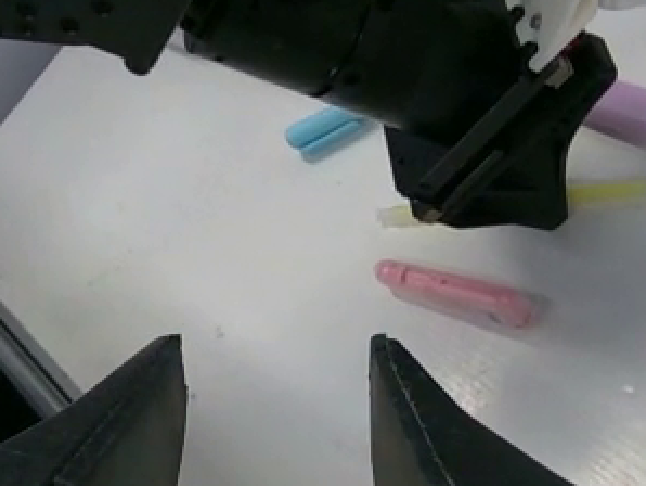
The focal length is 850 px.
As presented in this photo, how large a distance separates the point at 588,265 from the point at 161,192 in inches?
12.22

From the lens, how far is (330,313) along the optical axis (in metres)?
0.462

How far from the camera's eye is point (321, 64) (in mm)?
290

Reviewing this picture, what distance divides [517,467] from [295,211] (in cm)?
43.0

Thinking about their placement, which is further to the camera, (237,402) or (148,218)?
(148,218)

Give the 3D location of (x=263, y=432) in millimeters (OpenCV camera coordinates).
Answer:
(-32, 100, 447)

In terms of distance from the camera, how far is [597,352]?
374mm

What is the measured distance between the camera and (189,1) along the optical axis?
0.257m

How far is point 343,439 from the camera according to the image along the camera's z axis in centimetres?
41.9

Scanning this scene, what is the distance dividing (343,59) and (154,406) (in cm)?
19.6

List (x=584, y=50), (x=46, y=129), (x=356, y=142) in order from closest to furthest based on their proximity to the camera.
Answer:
(x=584, y=50) → (x=356, y=142) → (x=46, y=129)

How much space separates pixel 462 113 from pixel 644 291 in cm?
12.5

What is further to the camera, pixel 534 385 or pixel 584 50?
pixel 534 385

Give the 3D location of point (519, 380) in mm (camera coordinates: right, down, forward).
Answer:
(88, 62, 386)

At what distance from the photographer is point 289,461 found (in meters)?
0.429

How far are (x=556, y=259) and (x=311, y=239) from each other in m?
0.148

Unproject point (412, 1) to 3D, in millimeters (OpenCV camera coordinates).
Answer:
(30, -81, 286)

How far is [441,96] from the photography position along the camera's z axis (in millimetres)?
314

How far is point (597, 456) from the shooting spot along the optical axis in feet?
1.154

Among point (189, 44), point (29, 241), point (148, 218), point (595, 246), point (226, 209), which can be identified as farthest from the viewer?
point (29, 241)

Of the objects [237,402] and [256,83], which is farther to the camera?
[256,83]

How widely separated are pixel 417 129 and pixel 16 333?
1.270 feet

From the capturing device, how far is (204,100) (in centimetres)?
61.8
